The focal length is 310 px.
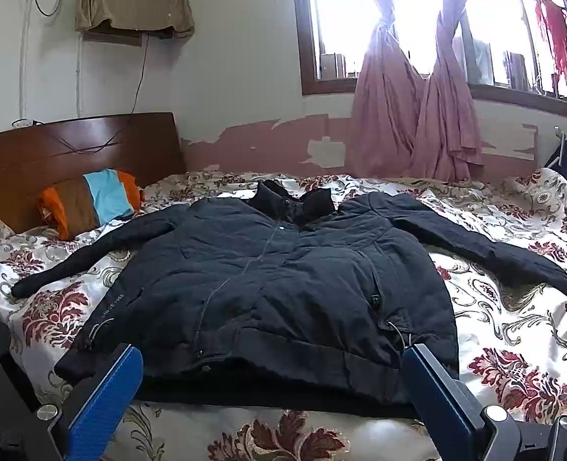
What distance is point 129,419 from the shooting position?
0.862 ft

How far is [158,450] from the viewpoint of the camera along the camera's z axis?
0.784 feet

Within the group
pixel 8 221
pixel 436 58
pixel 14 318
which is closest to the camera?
pixel 14 318

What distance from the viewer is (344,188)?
46.49 inches

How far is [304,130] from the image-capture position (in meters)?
1.594

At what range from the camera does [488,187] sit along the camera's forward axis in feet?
3.787

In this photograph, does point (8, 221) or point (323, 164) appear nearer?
point (8, 221)

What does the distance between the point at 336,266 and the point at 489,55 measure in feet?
5.126

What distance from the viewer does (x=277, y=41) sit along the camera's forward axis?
1.490m

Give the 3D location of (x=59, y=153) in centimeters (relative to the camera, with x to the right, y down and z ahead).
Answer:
(-100.7, -38.2, 109.7)

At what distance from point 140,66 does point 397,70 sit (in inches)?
57.49

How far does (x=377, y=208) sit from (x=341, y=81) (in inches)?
41.88

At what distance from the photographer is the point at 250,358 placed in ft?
0.745

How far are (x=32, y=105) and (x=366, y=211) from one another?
4.927 ft

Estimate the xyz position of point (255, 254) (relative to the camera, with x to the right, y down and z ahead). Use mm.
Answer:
(-51, 45, 564)

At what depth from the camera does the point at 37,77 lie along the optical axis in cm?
97.9

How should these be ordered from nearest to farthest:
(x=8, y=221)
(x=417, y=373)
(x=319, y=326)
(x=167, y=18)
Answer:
(x=417, y=373), (x=319, y=326), (x=8, y=221), (x=167, y=18)

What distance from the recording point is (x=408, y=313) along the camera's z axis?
0.314 metres

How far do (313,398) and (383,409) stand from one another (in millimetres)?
63

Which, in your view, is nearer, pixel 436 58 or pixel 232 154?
pixel 436 58

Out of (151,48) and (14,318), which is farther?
(151,48)

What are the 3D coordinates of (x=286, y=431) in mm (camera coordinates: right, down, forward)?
(4, 171, 223)

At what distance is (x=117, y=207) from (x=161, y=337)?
1.097m
